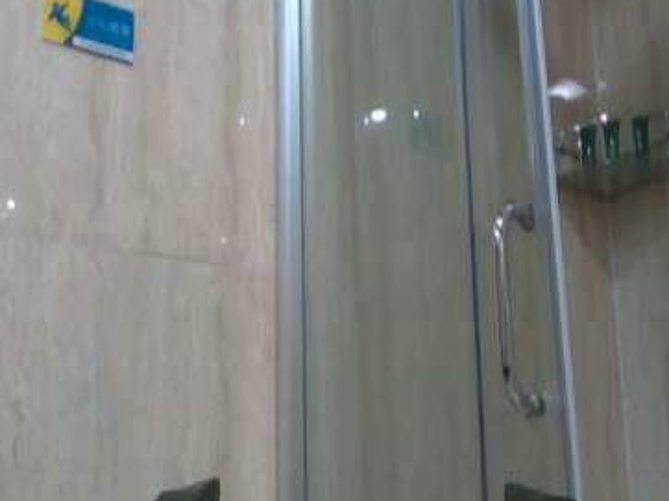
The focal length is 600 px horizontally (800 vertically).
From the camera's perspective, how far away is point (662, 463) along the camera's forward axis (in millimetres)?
1215

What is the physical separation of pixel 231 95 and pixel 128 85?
0.15m

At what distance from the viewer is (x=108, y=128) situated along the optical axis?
838 millimetres

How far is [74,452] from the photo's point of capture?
74.5 cm

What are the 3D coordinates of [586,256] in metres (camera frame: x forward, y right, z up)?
(1.339, 0.560, -0.009)

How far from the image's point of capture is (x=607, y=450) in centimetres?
126.0

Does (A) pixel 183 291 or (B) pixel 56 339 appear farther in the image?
(A) pixel 183 291

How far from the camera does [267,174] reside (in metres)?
0.95

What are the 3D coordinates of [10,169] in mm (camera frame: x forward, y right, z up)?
(764, -408, 76)

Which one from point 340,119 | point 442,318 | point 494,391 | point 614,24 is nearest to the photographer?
point 494,391

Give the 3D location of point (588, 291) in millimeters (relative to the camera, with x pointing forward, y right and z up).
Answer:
(1320, 558, -67)

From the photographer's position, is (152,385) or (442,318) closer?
(442,318)

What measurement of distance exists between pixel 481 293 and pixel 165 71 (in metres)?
0.54

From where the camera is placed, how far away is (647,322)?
1.29 m

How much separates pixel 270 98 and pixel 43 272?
0.40 m

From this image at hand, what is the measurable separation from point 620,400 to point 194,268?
96.2 cm

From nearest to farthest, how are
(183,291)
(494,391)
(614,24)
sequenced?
(494,391) < (183,291) < (614,24)

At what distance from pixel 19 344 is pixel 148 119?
0.29 meters

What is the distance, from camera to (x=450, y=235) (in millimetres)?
654

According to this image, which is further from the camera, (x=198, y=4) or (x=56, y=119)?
(x=198, y=4)

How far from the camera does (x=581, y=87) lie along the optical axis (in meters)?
1.44

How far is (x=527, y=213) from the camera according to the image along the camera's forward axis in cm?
59.8

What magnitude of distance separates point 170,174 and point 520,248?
0.51 meters
